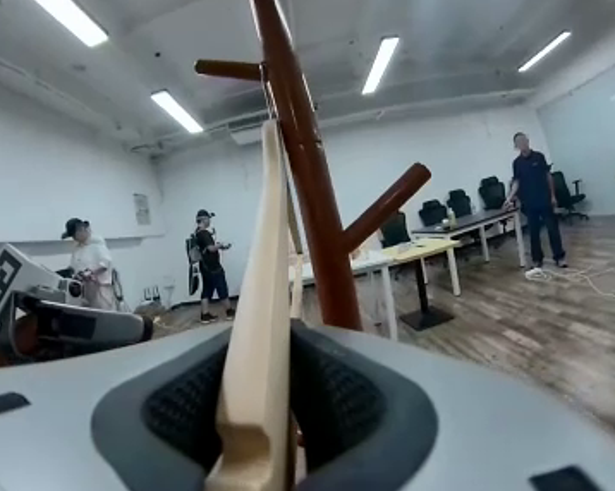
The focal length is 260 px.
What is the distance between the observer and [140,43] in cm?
181.6

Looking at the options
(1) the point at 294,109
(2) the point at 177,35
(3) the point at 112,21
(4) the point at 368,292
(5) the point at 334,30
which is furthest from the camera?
(4) the point at 368,292

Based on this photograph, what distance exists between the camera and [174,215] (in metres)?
4.498

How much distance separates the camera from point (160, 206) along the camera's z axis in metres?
4.430

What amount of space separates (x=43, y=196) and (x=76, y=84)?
4.330 ft

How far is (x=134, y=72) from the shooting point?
2.164m

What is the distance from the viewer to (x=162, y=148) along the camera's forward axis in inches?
155.56

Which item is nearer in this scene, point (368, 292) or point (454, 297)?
point (454, 297)

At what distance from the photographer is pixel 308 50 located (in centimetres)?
297.0

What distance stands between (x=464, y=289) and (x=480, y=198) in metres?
2.567

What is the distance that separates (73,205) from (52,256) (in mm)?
693

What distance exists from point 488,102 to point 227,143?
538.9 centimetres

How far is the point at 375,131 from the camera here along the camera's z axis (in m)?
4.339

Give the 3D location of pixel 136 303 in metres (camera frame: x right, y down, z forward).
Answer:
(-2.559, 0.985, 3.516)

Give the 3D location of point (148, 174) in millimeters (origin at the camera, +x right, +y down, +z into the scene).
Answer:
(-2923, -1230, 4099)

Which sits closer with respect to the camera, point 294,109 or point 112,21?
point 294,109

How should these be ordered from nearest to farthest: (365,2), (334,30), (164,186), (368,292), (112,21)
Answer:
(112,21)
(365,2)
(334,30)
(368,292)
(164,186)

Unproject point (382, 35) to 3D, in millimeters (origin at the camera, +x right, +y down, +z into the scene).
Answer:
(1189, -2935, 2941)

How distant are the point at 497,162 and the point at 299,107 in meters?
5.908

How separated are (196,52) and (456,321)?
3.891m

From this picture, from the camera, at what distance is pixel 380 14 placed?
98.47 inches

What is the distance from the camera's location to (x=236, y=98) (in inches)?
139.66

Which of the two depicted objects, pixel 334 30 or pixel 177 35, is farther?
pixel 334 30
